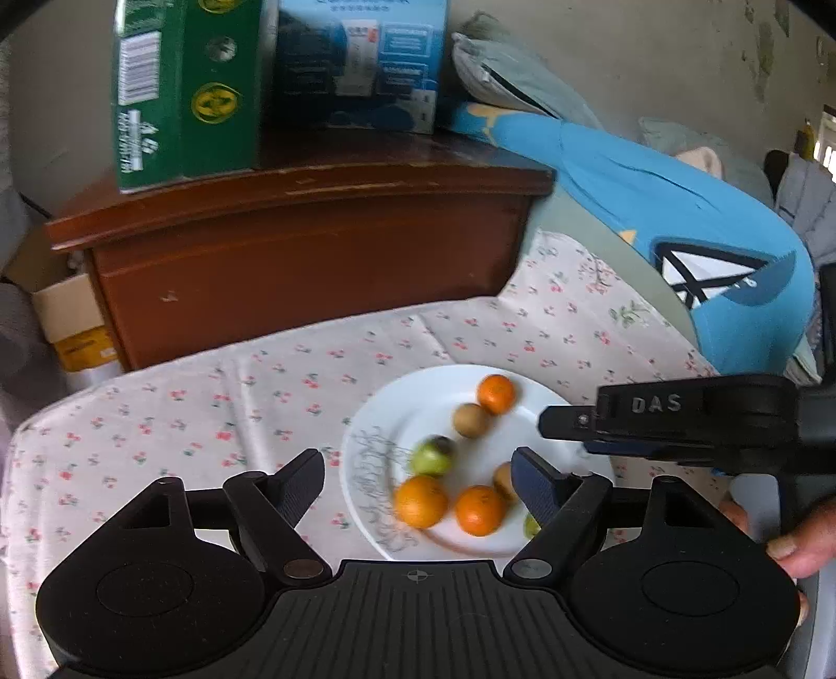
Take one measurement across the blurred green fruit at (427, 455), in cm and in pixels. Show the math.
Physical span ≈ 3.0 cm
Edge pixels: (410, 455), (452, 457)
Span in pixels = √((452 − 410)² + (457 − 455)²) = 42 px
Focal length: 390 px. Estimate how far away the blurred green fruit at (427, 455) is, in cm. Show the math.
Depth = focal length × physical span / span in pixels = 390 × 3.0 / 42 = 27.9 cm
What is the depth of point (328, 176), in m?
0.28
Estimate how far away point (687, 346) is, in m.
0.29
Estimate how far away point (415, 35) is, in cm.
38.7
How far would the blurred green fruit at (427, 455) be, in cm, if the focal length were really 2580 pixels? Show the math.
Depth = focal length × physical span / span in pixels = 2580 × 3.0 / 42 = 184.3 cm
